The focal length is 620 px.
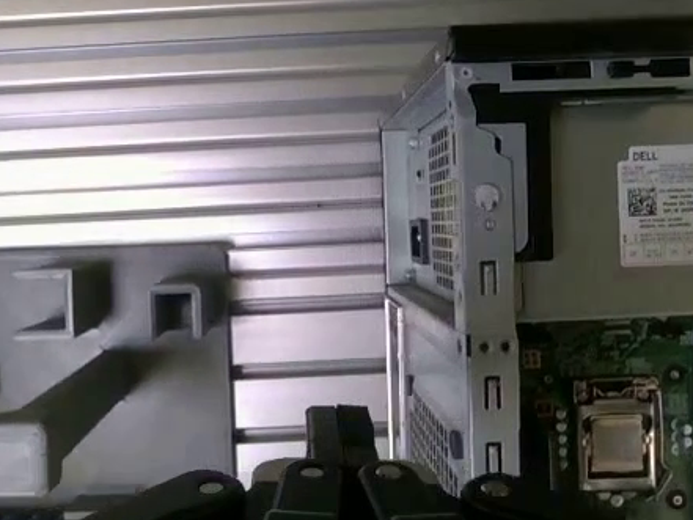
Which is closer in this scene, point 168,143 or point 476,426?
point 476,426

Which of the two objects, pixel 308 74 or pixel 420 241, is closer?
pixel 420 241

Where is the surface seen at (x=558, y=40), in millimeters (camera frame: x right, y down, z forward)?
(70, -73, 211)

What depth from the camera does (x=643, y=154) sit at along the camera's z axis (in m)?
0.23

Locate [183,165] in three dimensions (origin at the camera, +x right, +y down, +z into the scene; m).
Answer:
(-0.098, -0.056, 0.363)

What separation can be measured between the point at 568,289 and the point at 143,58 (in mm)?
271

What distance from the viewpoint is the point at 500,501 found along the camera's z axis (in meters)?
0.11

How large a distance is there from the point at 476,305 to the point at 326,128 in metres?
0.19

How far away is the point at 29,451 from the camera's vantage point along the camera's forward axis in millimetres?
224

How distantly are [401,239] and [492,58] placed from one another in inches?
6.47

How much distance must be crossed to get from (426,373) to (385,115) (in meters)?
0.15

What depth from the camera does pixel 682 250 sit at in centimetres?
23.1

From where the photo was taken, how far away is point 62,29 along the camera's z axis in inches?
13.85

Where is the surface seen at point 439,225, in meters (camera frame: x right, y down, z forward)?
(0.043, -0.017, 0.299)

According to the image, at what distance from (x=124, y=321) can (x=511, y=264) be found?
0.24 metres

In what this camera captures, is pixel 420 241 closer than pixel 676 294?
No

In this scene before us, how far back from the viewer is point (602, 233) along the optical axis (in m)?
0.23

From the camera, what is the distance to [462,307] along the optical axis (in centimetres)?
21.2

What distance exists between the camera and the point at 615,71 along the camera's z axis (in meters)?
0.21

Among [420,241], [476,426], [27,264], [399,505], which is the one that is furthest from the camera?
[27,264]

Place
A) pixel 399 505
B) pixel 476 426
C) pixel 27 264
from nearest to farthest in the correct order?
pixel 399 505
pixel 476 426
pixel 27 264

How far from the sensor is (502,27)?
20.6 centimetres

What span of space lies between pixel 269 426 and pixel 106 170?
7.23 inches
